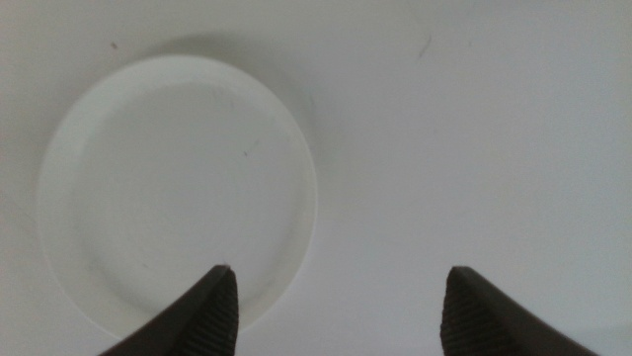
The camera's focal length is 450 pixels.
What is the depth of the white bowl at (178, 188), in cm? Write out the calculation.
Real span ≈ 18.8 cm
Edges: (36, 203), (316, 185)
Apparent span = √((316 - 36)² + (203 - 185)²) = 281 px
Distance = focal length · real span / apparent span = 450 · 18.8 / 281 = 30.1 cm
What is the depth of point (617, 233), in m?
0.251
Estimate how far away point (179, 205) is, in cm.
29.3
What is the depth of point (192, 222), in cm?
29.0
